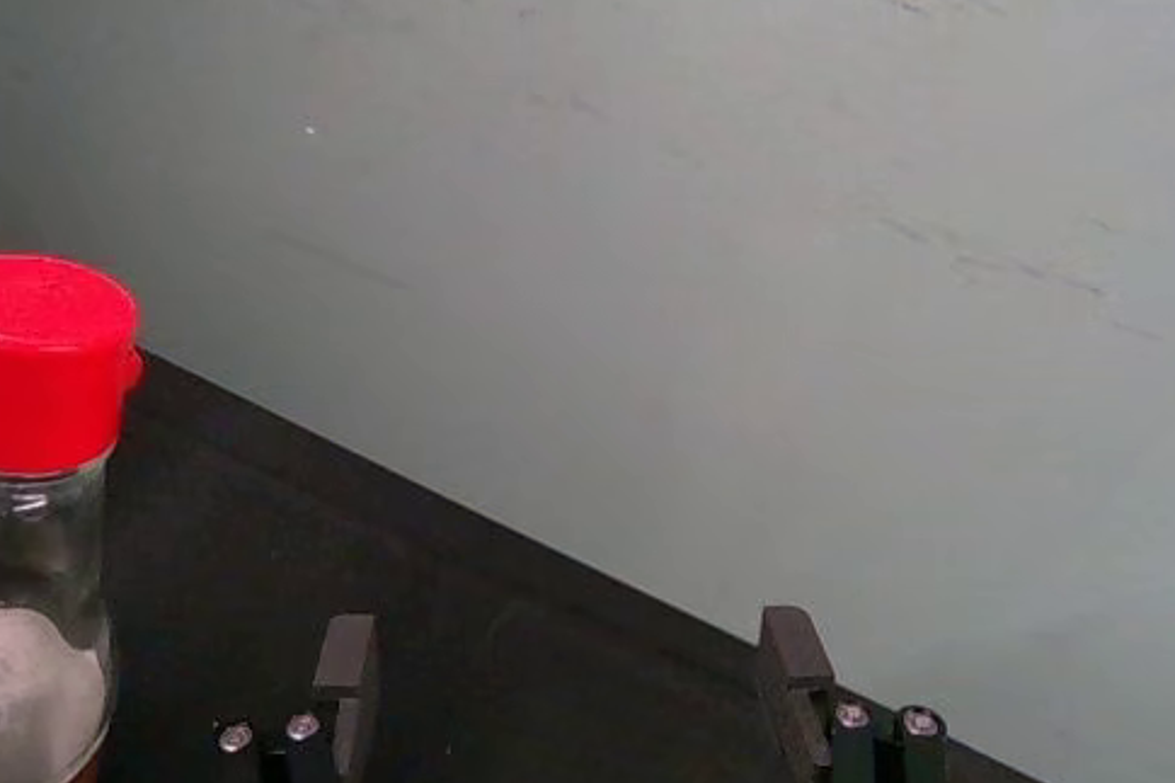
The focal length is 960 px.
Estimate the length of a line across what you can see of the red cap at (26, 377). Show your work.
Actual size ≈ 3.3 cm
Opposite edges: (19, 475), (35, 257)
Size in pixels = √((35 - 19)² + (475 - 257)²) = 219 px
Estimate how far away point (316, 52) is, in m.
0.70
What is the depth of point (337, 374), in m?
0.78
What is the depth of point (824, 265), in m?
0.64
